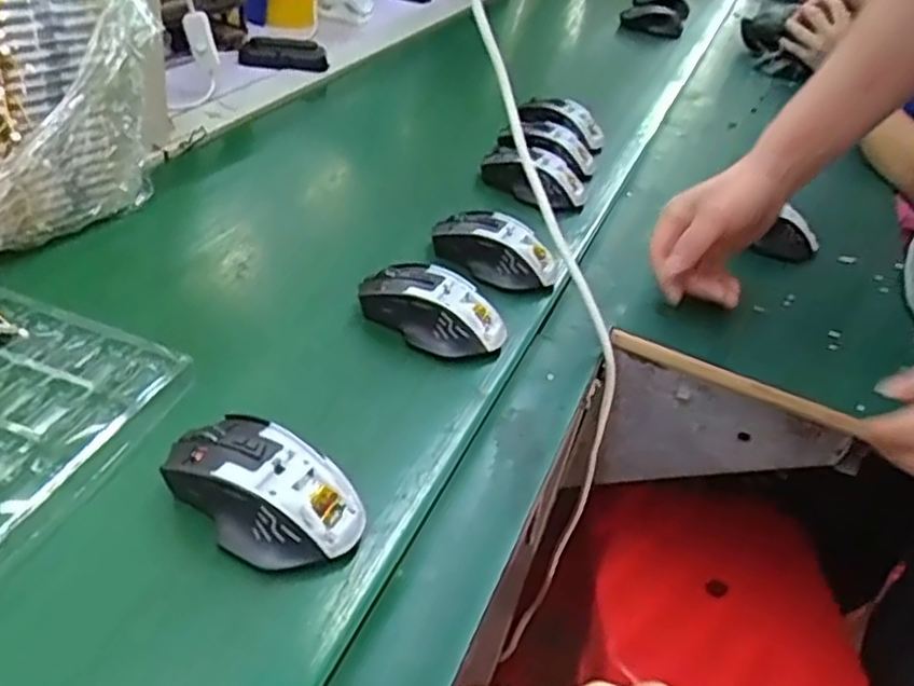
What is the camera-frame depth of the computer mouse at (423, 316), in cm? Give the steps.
Edge pixels: (374, 273), (498, 351)
Real size across the view ≈ 11.0 cm
Size in the image = √((498 − 374)² + (351 − 273)²) = 146 px
Focal length ≈ 770 px
Depth = focal length × real size ÷ size in the image = 770 × 11.0 ÷ 146 = 58.0 cm
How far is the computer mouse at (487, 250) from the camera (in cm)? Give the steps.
Edge pixels: (441, 220), (554, 285)
Real size across the view ≈ 11.1 cm
Size in the image = √((554 − 441)² + (285 − 220)²) = 130 px
Depth = focal length × real size ÷ size in the image = 770 × 11.1 ÷ 130 = 65.7 cm
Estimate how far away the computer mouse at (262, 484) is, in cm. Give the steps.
Edge pixels: (205, 426), (330, 561)
Real size across the view ≈ 10.0 cm
Size in the image = √((330 − 205)² + (561 − 426)²) = 184 px
Depth = focal length × real size ÷ size in the image = 770 × 10.0 ÷ 184 = 41.8 cm
